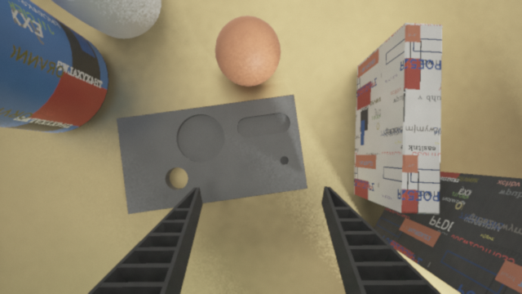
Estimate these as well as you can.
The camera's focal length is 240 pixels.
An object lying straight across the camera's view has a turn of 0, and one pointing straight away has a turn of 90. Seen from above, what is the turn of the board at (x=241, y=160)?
around 8 degrees
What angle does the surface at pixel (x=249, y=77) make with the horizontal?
around 67 degrees
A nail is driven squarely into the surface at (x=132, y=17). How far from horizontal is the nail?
around 5 degrees
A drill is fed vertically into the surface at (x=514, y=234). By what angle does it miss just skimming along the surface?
around 0 degrees
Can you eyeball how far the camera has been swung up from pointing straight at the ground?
around 2 degrees
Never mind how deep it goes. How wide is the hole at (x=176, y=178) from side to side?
around 0.6 in
